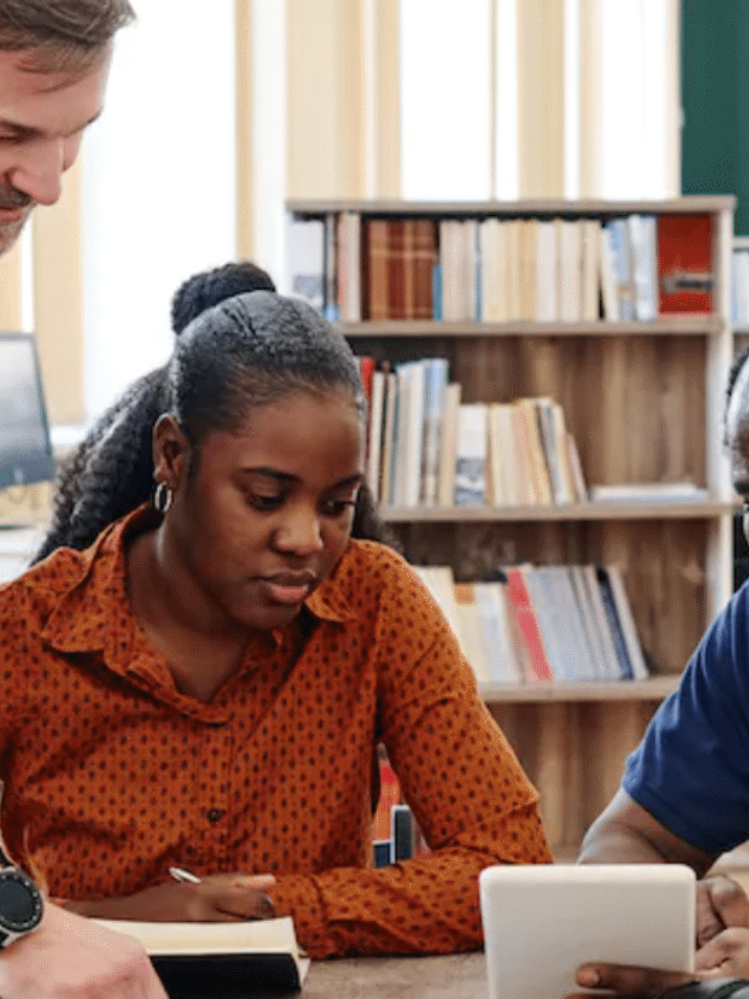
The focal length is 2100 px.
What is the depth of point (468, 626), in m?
4.508
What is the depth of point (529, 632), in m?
4.559
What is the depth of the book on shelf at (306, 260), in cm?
450.0
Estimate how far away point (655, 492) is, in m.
4.488
